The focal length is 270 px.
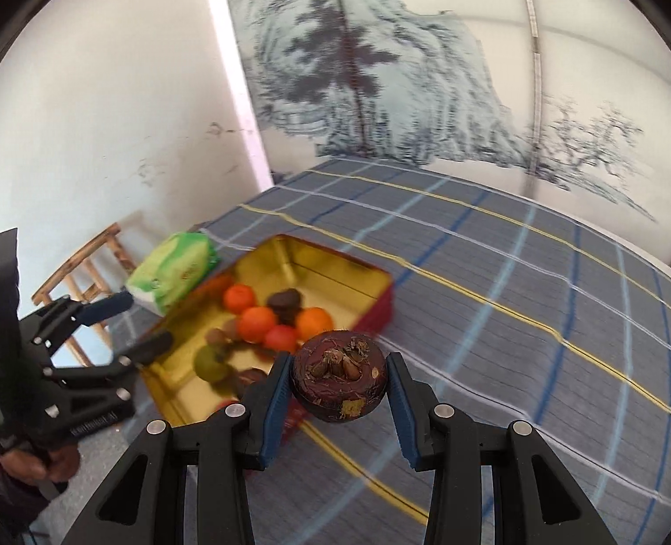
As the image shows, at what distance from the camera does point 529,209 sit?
1.390 ft

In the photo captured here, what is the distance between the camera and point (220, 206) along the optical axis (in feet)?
3.56

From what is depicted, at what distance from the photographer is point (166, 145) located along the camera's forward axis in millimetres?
806

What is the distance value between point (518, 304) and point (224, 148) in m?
1.15

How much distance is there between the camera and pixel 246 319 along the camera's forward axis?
0.26 meters

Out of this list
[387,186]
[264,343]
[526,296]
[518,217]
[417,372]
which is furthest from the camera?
[387,186]

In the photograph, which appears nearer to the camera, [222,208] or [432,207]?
[432,207]

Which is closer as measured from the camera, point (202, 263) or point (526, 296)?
point (526, 296)

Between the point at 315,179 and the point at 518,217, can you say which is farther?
the point at 315,179

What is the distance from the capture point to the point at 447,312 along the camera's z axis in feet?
0.89

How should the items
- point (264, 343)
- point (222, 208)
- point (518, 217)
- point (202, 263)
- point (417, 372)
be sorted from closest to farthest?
point (417, 372), point (264, 343), point (202, 263), point (518, 217), point (222, 208)

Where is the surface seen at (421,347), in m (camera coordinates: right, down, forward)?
(0.082, 0.071, 0.244)

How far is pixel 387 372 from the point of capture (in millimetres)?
106

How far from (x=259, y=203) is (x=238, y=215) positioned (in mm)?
56

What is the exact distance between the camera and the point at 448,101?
0.55m

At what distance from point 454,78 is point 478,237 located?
0.45 meters

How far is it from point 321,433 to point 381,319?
0.12m

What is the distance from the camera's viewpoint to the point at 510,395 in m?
0.18

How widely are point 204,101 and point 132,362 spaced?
1.10 meters

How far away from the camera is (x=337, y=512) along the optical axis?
0.458ft

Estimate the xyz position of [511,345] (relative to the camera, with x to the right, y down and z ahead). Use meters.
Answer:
(0.176, 0.070, 0.224)

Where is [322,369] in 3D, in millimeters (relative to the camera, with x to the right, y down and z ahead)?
(-5, 38, 104)

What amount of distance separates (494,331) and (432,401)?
20.8cm
